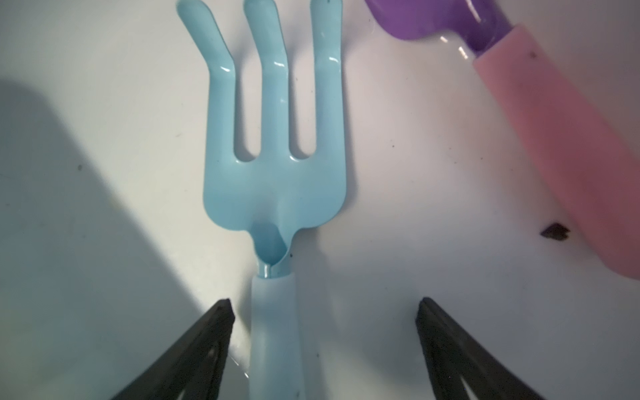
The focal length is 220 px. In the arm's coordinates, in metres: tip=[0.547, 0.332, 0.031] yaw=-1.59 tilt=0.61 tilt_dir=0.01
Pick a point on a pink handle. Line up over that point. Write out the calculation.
Pink handle: pixel (571, 138)
Spot straight below the gripper: (320, 314)
Error right in the picture ~ 0.101 m
Error up in the picture ~ 0.070 m
Picture right, in the arm's axes = (cos(yaw), sin(yaw)) = (cos(-1.59), sin(-1.59)) = (-0.019, -1.000)
Picture up, in the arm's axes = (-sin(yaw), cos(yaw)) = (1.000, -0.019)
Move = error right * picture right + error up * picture up = 0.101 * (-0.019, -1.000) + 0.070 * (1.000, -0.019) = (0.068, -0.102) m
Goal = tip + move = (0.547, 0.332) + (0.068, -0.102) = (0.615, 0.230) m
Distance to move = sqrt(0.068**2 + (-0.102)**2) = 0.123 m
Already lined up (within 0.02 m)? 0.123 >= 0.02, so no
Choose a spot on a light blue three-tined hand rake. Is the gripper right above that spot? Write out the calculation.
Light blue three-tined hand rake: pixel (275, 180)
Spot straight below the gripper: (320, 314)
Error right in the picture ~ -0.021 m
Error up in the picture ~ 0.058 m
Picture right, in the arm's axes = (cos(yaw), sin(yaw)) = (cos(-1.59), sin(-1.59)) = (-0.019, -1.000)
Picture up, in the arm's axes = (-sin(yaw), cos(yaw)) = (1.000, -0.019)
Move = error right * picture right + error up * picture up = -0.021 * (-0.019, -1.000) + 0.058 * (1.000, -0.019) = (0.058, 0.020) m
Goal = tip + move = (0.547, 0.332) + (0.058, 0.020) = (0.605, 0.352) m
Distance to move = sqrt(0.058**2 + 0.020**2) = 0.061 m
Lined up (within 0.02 m)? 0.061 >= 0.02, so no
